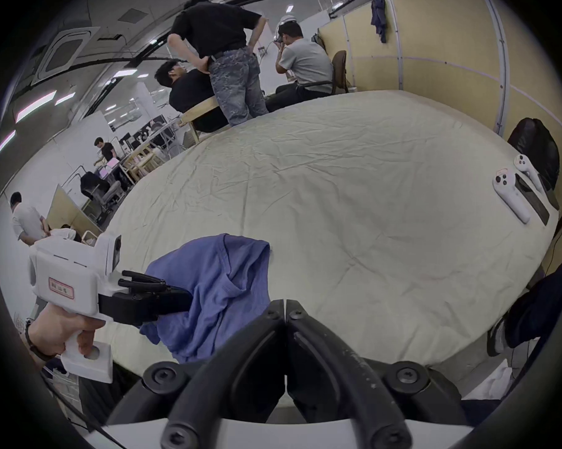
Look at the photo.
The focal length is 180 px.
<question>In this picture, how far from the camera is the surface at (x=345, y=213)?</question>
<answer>10.6in.</answer>
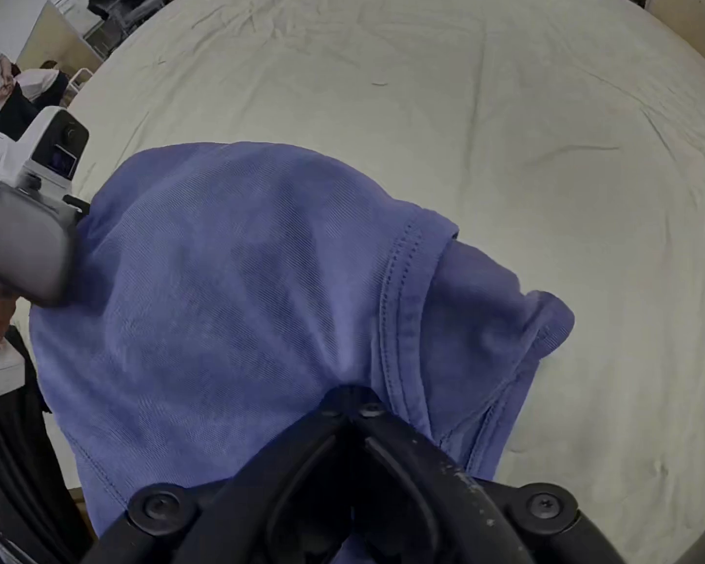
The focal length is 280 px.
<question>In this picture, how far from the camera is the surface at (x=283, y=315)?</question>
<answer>4.1in.</answer>
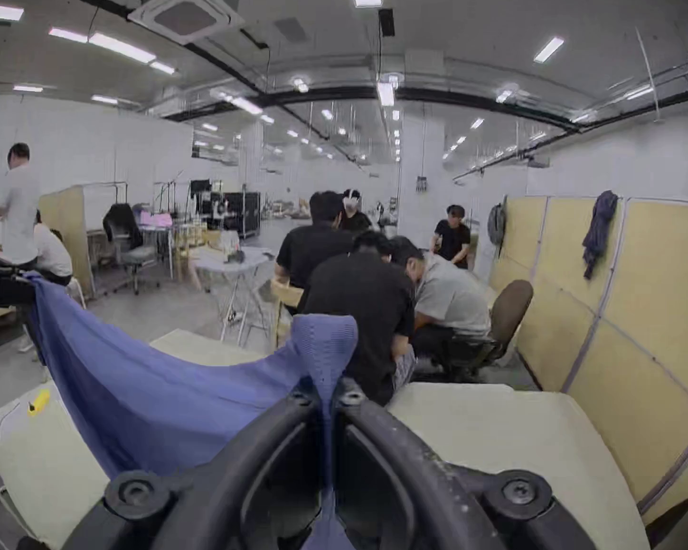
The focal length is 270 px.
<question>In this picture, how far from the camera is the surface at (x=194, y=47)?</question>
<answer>107.2in.</answer>
